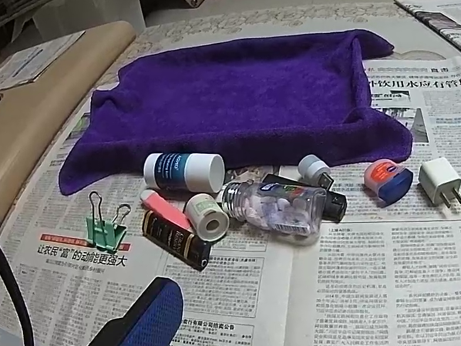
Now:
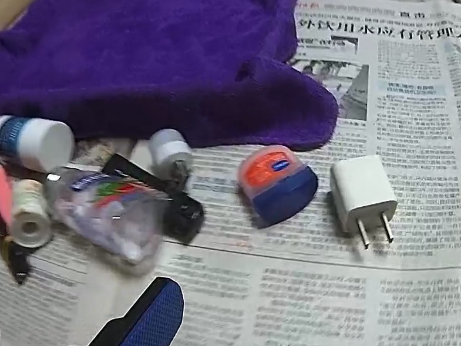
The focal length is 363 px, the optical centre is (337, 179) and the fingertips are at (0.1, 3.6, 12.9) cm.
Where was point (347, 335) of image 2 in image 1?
[448, 257]
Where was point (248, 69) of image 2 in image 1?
[358, 115]
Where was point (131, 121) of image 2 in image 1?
[275, 153]
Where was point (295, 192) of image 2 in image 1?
[401, 183]
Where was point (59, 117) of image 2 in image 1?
[215, 151]
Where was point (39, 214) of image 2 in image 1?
[223, 214]
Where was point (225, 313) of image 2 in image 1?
[374, 256]
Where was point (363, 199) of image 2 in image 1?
[444, 179]
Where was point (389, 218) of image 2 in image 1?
[458, 191]
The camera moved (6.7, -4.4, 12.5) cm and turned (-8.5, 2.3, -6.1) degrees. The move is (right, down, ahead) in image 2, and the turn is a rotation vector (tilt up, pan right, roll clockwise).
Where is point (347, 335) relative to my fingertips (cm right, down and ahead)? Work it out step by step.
In image 1: (448, 257)
Lens distortion: noticeable, but triangulation still works here
With the camera's turn undone = (448, 257) rotated by (8.5, -2.3, 6.1) degrees = (424, 212)
Parallax in y = 212 - 335 = -123 px
Pixels from centre = 212 - 179 = 33 px
Depth = (focal length * move down - pixels from centre * move ahead) / parallax = (363 * (-4.4) - 33 * 12.5) / (-123) = (-1597.2 - 412.5) / (-123) = -2009.7 / (-123) = 16.3 cm
Right of the camera ≈ 0.5 cm
Down from the camera ≈ 7.5 cm
From the fingertips = (right, down, depth) - fingertips = (0.5, 7.5, 16.3) - (0.1, 3.6, 12.9) = (0.4, 3.9, 3.4) cm
If I closed now, would that point be between the fingertips? no
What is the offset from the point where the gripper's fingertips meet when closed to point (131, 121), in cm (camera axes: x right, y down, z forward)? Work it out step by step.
In image 1: (275, 153)
Lens distortion: too large to triangulate
Depth by eye ≈ 20.2 cm
Right of the camera ≈ -13.0 cm
Down from the camera ≈ -3.7 cm
From the fingertips = (right, down, depth) - fingertips = (-13.0, -3.7, 20.2) - (0.1, 3.6, 12.9) = (-13.1, -7.3, 7.3) cm
If I closed now, would that point be between the fingertips? no
